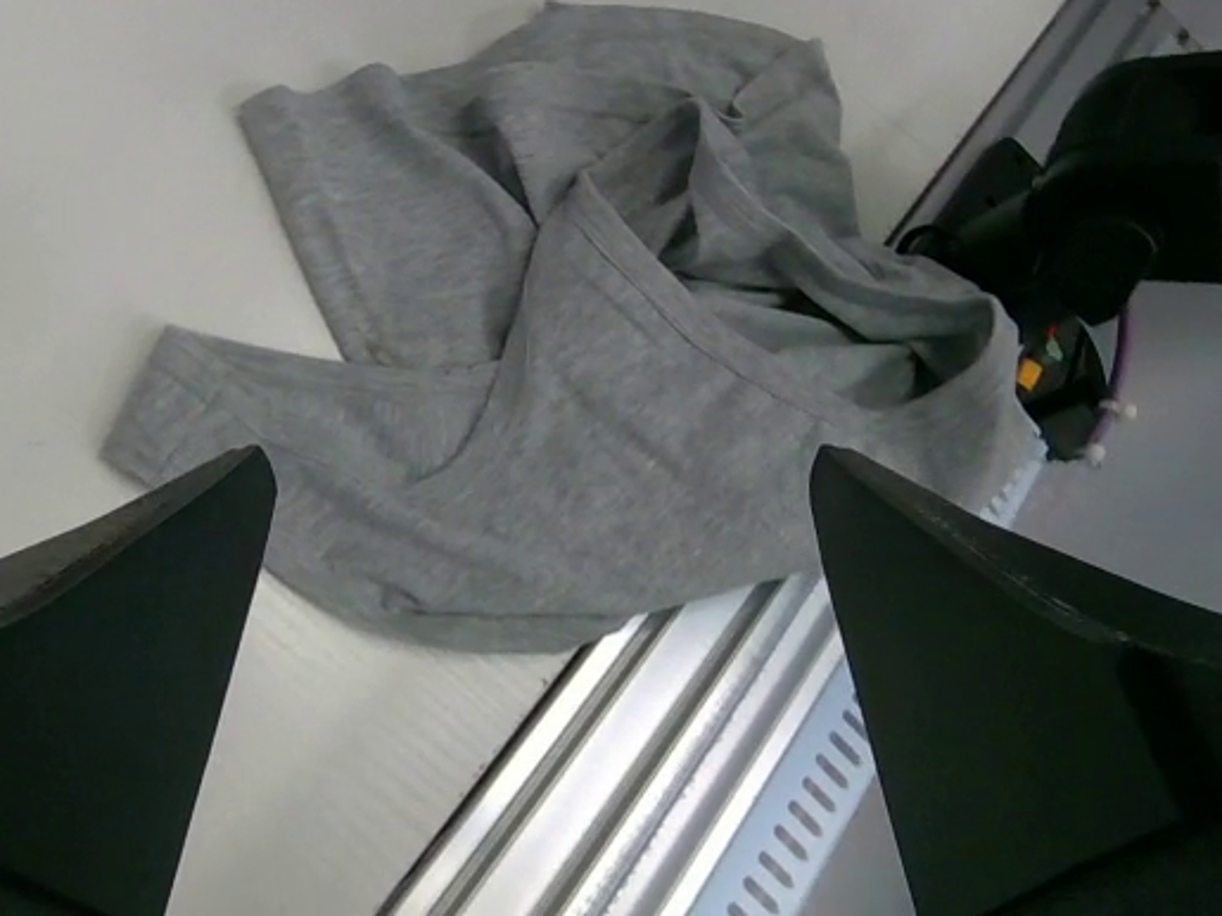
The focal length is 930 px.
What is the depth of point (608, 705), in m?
0.349
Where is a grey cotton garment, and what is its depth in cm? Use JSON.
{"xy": [608, 300], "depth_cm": 35.2}
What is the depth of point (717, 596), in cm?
37.8
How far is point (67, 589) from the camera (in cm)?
8.9
